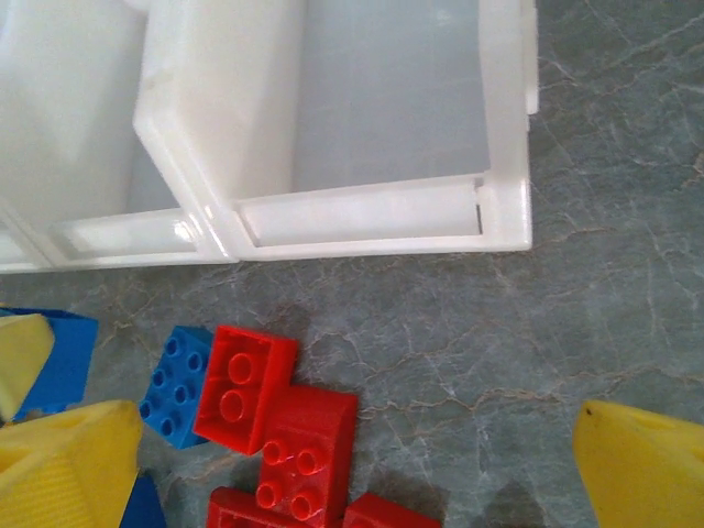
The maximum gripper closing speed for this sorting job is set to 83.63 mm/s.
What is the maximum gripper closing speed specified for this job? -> 83.63 mm/s
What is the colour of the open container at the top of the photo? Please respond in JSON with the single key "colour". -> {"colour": "white"}
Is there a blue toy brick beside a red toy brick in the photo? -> Yes, a blue toy brick lies beside a red one.
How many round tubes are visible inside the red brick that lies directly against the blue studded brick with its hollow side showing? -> Two round tubes are visible inside that brick.
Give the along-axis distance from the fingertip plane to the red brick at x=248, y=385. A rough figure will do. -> 7 centimetres
